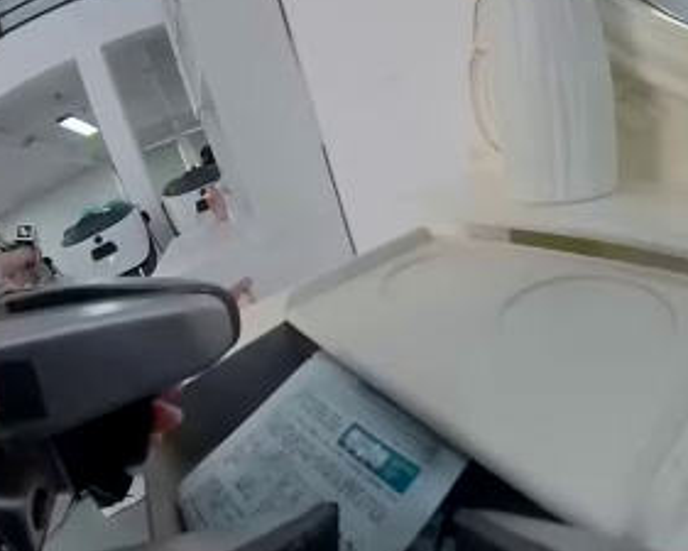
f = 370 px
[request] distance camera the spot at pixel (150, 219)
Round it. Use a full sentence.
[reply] The z-distance from the camera to the spot at pixel (150, 219) is 296 cm.
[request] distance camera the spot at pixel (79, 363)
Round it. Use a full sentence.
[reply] The z-distance from the camera to the spot at pixel (79, 363) is 9 cm.
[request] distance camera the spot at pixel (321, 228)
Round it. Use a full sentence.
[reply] The z-distance from the camera to the spot at pixel (321, 228) is 115 cm.
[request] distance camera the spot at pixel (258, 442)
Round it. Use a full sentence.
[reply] The z-distance from the camera to the spot at pixel (258, 442) is 17 cm.
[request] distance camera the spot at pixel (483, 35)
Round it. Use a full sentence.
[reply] The z-distance from the camera to the spot at pixel (483, 35) is 35 cm.
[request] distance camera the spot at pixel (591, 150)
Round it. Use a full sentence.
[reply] The z-distance from the camera to the spot at pixel (591, 150) is 22 cm.
